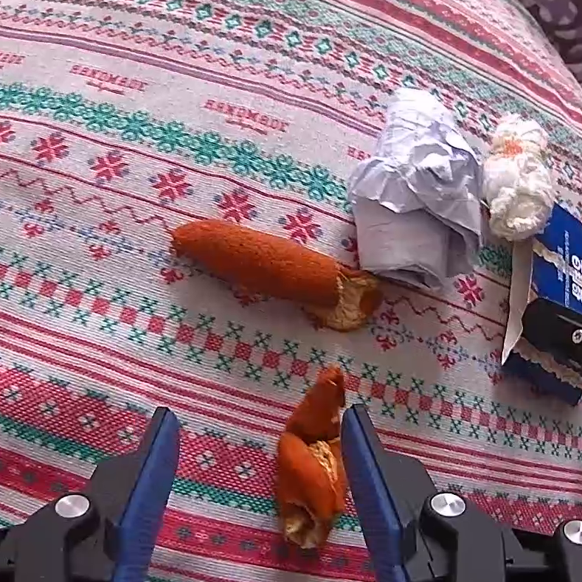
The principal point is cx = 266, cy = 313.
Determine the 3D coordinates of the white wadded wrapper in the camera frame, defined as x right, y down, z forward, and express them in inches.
(4.7, -2.3, 7.1)
